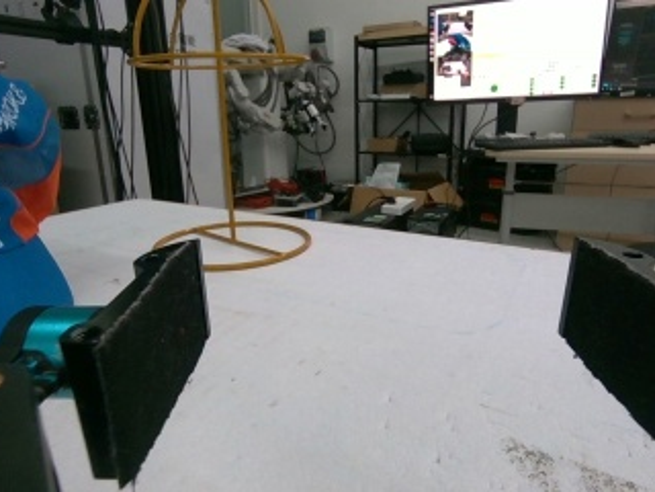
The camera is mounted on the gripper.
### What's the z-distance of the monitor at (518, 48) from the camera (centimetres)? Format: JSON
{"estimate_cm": 157.0}

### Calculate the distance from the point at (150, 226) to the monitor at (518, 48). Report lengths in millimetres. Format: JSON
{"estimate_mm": 1524}

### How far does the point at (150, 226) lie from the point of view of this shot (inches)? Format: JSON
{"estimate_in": 21.7}

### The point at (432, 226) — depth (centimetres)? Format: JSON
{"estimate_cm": 180.5}

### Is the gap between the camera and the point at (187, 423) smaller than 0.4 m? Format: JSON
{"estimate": true}

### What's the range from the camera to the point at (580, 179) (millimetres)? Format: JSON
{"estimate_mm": 2413}

